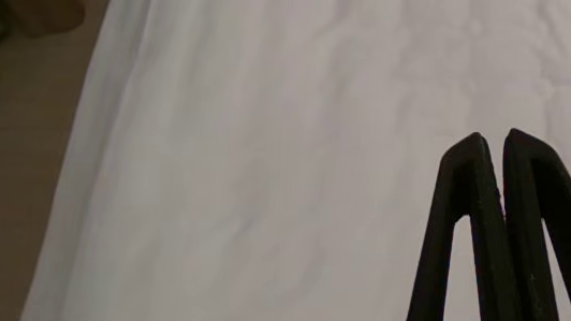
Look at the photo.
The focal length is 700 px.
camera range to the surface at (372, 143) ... 58 centimeters
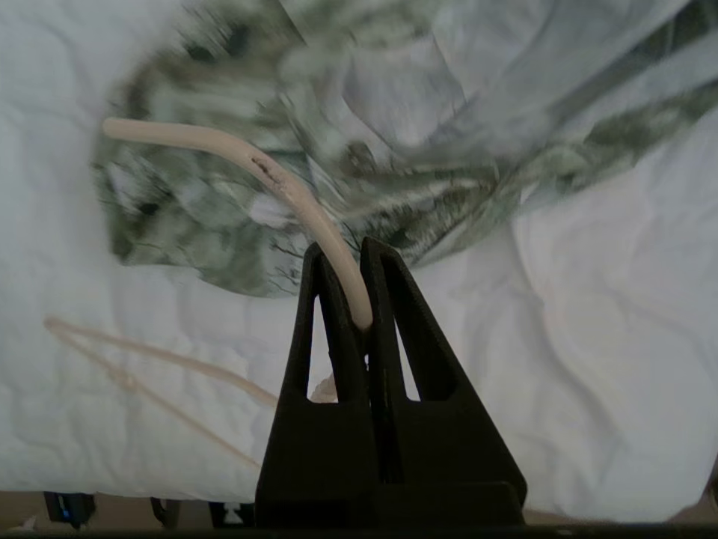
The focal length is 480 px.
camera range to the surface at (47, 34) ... 36 centimeters
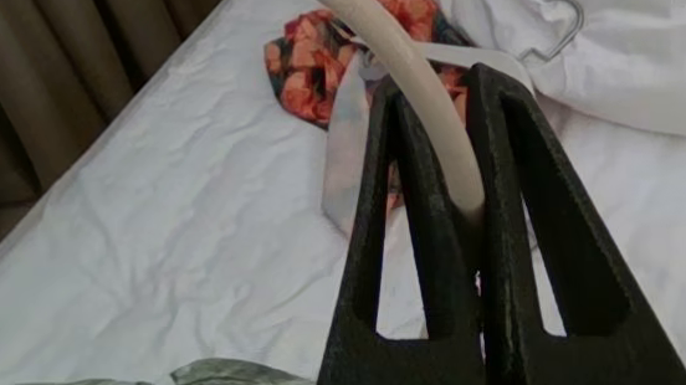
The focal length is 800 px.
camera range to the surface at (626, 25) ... 89 centimeters
